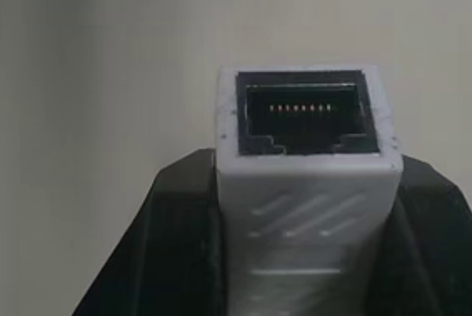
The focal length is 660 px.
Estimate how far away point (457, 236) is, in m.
0.069
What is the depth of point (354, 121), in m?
0.078
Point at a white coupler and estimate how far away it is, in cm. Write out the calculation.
Pixel: (306, 189)
Endpoints: (219, 198), (396, 194)
Apparent size = √((396 − 219)² + (198 − 194)²) = 177 px
Physical size ≈ 2.0 cm
Distance from the camera = focal length × physical size / apparent size = 660 × 2.0 / 177 = 7.5 cm
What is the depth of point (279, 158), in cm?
7.2
